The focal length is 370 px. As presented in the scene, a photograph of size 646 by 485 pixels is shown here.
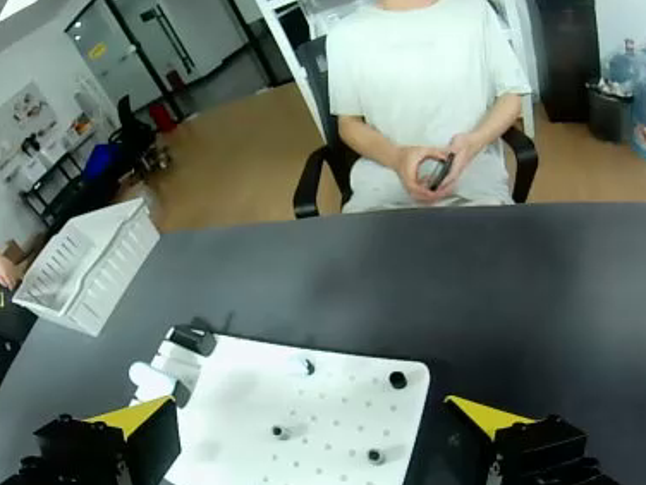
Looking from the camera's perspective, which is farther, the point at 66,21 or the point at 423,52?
the point at 66,21

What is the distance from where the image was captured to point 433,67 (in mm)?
663

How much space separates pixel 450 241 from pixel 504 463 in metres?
0.31

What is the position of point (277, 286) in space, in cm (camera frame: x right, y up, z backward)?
(-5.0, -4.8, -39.8)

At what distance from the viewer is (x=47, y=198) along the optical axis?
3267 mm

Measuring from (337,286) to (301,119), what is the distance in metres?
2.68

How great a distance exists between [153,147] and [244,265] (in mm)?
3516

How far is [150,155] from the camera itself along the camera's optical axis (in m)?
3.36

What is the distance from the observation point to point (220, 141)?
3193mm

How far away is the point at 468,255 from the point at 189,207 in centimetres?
239.0

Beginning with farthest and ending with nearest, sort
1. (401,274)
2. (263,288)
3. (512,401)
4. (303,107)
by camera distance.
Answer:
(303,107) > (263,288) > (401,274) > (512,401)

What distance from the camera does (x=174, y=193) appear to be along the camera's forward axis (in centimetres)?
276.0

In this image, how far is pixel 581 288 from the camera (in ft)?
0.83

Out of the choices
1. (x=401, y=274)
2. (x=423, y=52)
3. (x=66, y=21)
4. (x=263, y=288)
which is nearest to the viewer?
(x=401, y=274)

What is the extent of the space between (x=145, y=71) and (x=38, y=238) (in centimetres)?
244.6

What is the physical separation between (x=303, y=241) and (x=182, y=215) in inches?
85.77

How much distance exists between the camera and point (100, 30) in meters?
3.49

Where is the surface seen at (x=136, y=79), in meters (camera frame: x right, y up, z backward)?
(-2.437, 2.212, -4.030)

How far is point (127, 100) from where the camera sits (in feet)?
10.14

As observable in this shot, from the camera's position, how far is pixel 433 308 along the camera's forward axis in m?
0.30

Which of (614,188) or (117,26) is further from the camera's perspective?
(117,26)

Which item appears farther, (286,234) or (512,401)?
(286,234)

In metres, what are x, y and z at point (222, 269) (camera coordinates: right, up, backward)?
(-0.131, -0.033, -0.461)
